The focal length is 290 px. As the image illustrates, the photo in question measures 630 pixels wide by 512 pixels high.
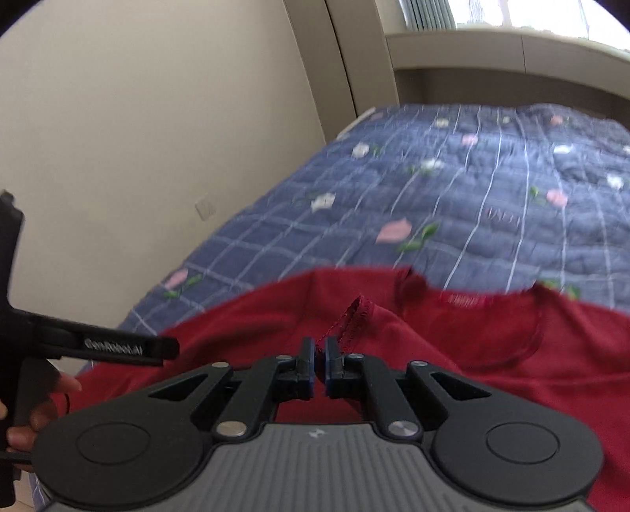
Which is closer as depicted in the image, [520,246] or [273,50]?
[520,246]

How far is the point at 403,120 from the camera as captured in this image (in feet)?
2.49

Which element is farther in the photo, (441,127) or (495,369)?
(441,127)

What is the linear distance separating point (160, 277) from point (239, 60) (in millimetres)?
1117

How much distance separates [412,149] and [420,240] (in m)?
0.33

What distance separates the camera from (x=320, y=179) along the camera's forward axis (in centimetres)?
56.0

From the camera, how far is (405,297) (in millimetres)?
278

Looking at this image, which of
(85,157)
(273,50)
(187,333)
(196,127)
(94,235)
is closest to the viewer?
(187,333)

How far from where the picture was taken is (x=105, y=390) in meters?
0.27

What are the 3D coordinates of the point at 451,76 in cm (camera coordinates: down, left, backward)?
(-120.6, -80.8, -133.4)

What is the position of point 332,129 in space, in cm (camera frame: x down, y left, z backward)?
(-92.6, -8.7, -169.9)

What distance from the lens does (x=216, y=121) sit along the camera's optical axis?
3.810 feet

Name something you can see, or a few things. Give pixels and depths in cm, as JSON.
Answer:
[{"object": "red garment", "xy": [453, 335], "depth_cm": 24.0}, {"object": "headboard ledge", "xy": [473, 51], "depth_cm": 91.8}]

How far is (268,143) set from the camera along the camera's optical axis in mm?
1436

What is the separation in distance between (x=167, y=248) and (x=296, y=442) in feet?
4.19

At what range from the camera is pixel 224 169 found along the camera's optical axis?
4.183ft

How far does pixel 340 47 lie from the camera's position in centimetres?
125.2

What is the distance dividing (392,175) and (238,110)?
43.12 inches
